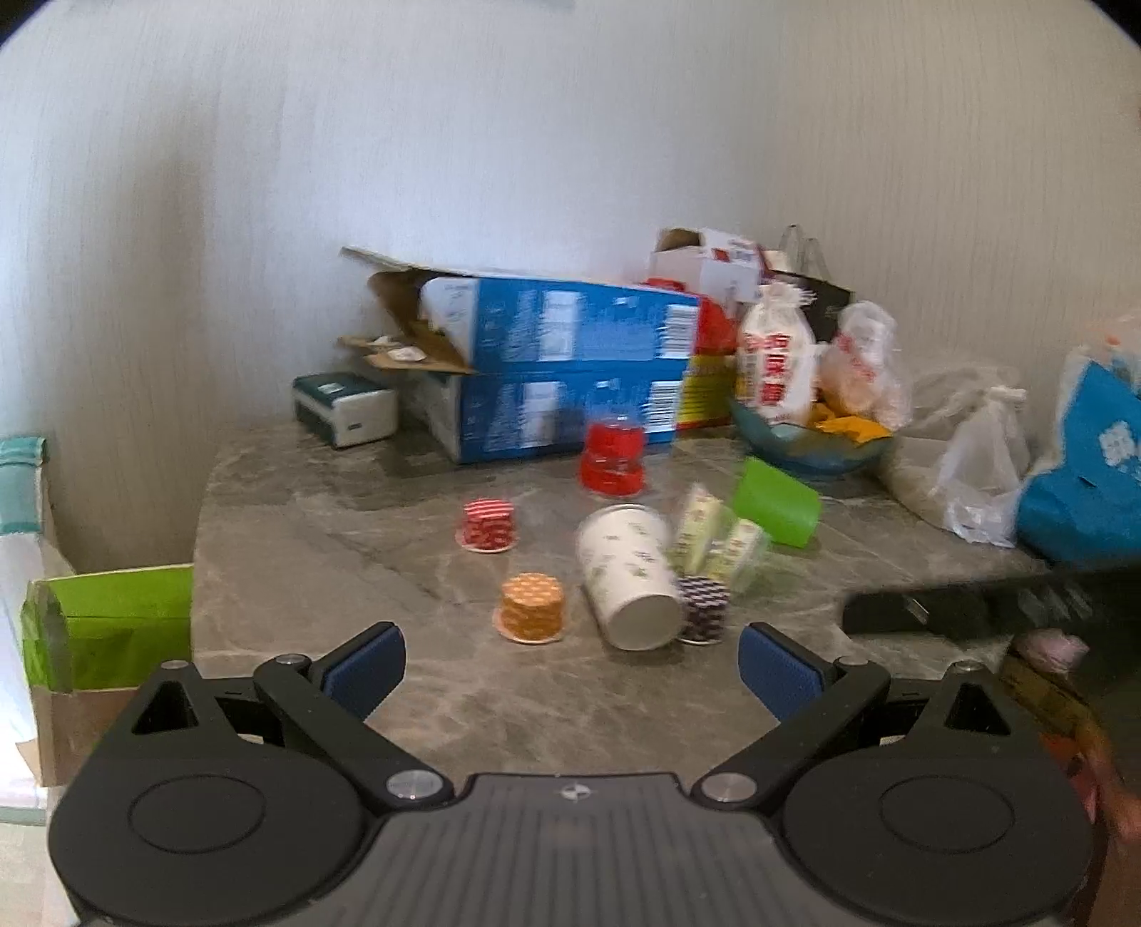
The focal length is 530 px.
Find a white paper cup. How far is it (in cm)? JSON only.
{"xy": [635, 600], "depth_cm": 31.5}
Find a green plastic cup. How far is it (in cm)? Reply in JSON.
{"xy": [774, 500], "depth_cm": 46.2}
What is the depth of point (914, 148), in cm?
71.9
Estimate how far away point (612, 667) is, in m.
0.33
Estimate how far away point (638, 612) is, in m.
0.32
